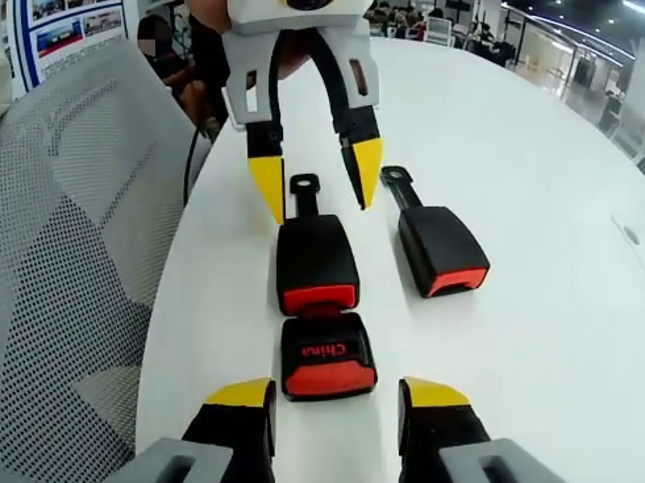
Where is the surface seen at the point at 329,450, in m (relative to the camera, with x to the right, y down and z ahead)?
(0.004, 0.115, 0.124)

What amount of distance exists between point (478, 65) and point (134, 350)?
129.6 centimetres

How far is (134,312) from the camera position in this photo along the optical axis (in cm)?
19.2

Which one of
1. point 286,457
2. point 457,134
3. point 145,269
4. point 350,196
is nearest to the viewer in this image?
point 286,457

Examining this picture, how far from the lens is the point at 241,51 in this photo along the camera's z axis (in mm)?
136

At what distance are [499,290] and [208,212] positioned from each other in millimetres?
277

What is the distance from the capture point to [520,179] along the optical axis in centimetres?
30.5

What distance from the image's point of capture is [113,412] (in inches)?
5.15

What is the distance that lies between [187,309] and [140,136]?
0.643ft

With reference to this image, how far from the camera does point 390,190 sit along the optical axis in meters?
0.278

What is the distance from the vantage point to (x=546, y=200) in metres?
0.282

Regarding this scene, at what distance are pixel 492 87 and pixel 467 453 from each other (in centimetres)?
85.9

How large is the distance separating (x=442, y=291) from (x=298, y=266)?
0.348ft

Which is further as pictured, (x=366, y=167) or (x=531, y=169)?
(x=531, y=169)

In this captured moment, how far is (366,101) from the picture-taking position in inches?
6.61

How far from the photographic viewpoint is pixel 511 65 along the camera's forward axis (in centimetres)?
311.4

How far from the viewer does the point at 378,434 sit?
0.129 meters

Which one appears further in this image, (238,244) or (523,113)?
(523,113)

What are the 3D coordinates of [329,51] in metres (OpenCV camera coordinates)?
(0.004, -0.122, 0.149)

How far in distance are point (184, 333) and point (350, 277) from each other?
12.2cm

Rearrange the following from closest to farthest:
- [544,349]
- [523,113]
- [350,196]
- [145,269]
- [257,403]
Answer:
[257,403] → [544,349] → [145,269] → [350,196] → [523,113]

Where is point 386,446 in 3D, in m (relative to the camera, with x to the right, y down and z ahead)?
(0.036, 0.115, 0.124)

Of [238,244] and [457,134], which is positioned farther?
[457,134]
